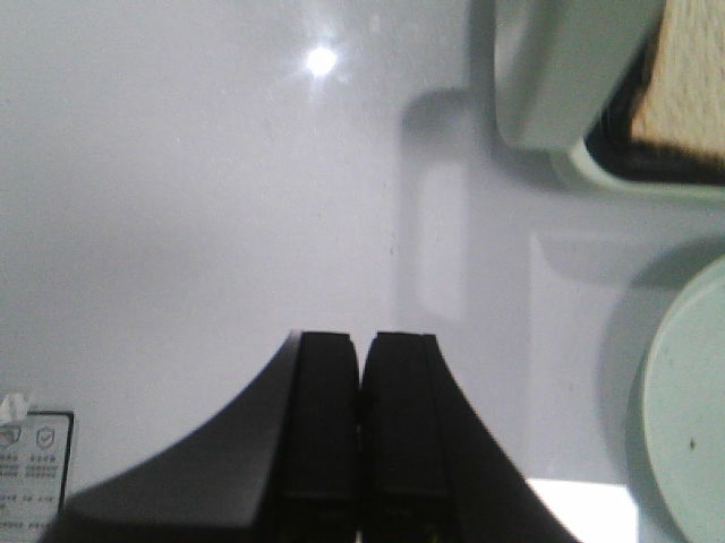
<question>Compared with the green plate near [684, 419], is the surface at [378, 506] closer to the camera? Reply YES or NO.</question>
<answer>YES</answer>
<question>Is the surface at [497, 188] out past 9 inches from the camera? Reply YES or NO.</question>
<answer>YES</answer>
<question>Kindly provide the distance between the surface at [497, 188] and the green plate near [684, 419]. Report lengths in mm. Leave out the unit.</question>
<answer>167</answer>
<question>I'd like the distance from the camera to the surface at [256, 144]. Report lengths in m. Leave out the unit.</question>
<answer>0.344</answer>
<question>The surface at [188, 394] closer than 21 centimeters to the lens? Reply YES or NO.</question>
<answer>NO</answer>
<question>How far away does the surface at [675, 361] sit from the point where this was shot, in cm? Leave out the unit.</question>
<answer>32.0</answer>
